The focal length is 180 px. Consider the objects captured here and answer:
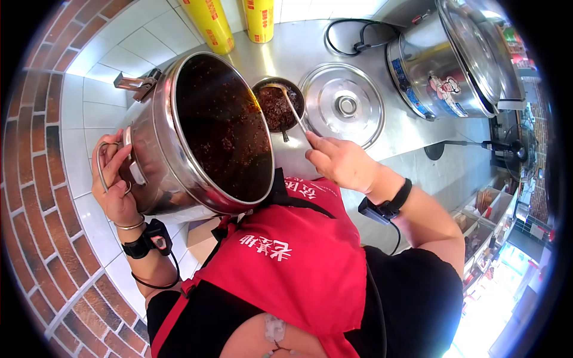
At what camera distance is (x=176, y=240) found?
2.257 ft

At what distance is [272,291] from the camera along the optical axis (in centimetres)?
16.9

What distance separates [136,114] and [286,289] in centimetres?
29.5

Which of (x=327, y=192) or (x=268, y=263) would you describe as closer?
(x=268, y=263)

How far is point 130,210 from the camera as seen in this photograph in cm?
21.1

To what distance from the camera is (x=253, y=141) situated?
0.436 metres

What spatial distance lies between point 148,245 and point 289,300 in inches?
9.88

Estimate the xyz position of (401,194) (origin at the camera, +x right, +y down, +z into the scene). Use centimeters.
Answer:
(20.2, 2.1, 25.6)

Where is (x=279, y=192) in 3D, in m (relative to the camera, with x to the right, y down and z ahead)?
(-0.001, 0.021, 0.376)

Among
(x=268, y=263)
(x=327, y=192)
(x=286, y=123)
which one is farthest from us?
(x=286, y=123)

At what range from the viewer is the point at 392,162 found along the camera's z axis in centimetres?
142.7

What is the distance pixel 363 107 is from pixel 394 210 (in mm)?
441

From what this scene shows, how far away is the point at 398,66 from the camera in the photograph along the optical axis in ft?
1.595

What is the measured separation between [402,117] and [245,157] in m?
0.646

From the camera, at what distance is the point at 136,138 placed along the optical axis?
8.31 inches

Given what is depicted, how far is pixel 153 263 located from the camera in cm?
25.2

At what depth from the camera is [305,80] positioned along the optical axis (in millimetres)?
539

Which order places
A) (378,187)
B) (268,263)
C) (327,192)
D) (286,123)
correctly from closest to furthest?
(268,263)
(378,187)
(327,192)
(286,123)

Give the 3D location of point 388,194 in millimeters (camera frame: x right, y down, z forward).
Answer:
(177, 20, 263)

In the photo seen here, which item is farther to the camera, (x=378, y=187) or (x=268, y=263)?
(x=378, y=187)

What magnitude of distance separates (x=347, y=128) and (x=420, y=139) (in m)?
0.394

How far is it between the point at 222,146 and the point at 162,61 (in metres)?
0.481

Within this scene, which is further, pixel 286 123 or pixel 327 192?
pixel 286 123
